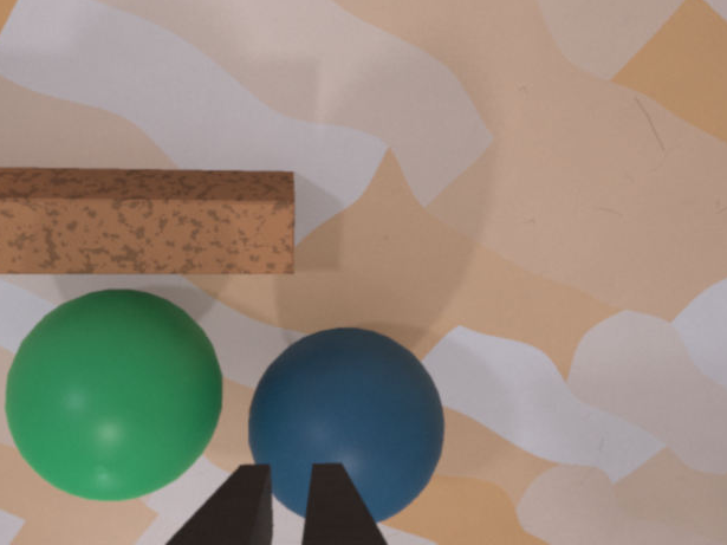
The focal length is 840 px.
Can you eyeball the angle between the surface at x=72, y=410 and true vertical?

53 degrees

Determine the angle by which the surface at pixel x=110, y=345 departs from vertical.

27 degrees

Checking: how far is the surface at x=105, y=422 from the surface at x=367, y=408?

7.6 centimetres

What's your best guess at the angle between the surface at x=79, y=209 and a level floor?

0 degrees

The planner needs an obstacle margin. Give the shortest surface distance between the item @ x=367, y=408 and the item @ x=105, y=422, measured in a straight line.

1.0 centimetres

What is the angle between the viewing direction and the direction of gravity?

33 degrees

